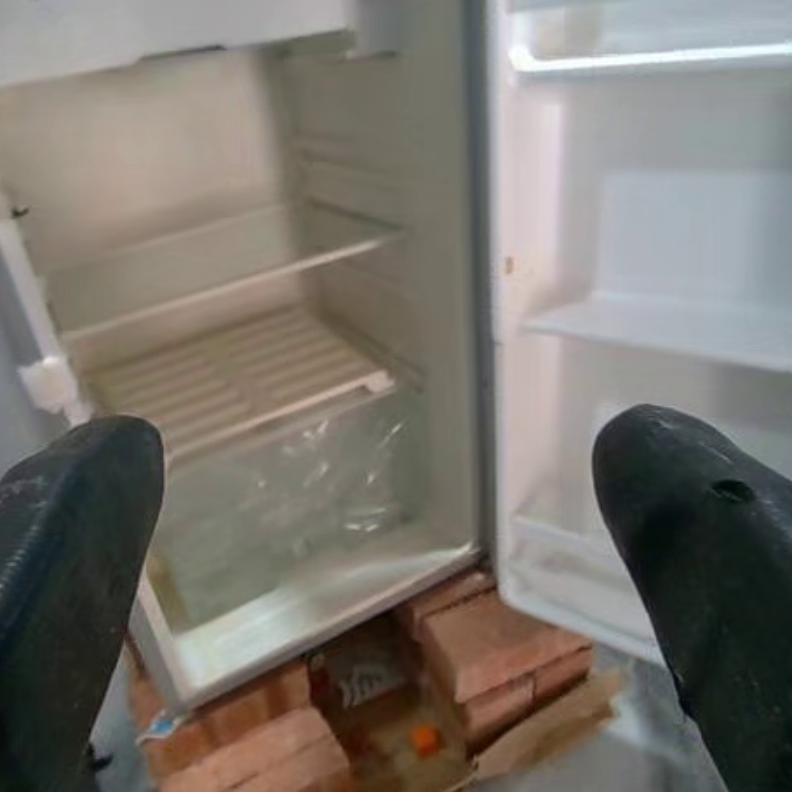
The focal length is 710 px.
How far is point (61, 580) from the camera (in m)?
0.066
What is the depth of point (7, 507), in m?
0.070
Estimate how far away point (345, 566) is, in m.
0.899
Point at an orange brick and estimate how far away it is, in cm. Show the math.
Location: (484, 644)
Edges: (483, 596), (519, 675)
Size in pixels = √((519 - 483)² + (675 - 596)²) = 87 px
Physical size ≈ 10.0 cm
Depth = focal length · physical size / size in pixels = 710 · 10.0 / 87 = 81.6 cm
